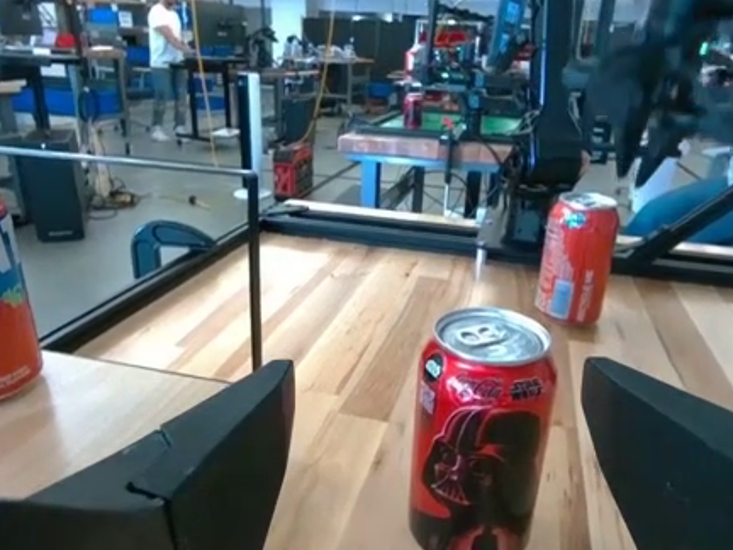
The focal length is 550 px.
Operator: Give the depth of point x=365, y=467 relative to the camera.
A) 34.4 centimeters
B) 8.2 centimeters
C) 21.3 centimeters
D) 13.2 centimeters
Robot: A
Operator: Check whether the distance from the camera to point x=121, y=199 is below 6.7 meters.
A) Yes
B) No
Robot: A
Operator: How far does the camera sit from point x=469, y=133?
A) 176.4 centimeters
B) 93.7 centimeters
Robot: A
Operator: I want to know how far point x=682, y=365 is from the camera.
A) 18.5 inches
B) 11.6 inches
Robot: A
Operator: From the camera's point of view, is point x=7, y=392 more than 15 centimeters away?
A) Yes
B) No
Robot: A
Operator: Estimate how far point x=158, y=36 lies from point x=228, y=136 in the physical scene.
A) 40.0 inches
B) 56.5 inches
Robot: A
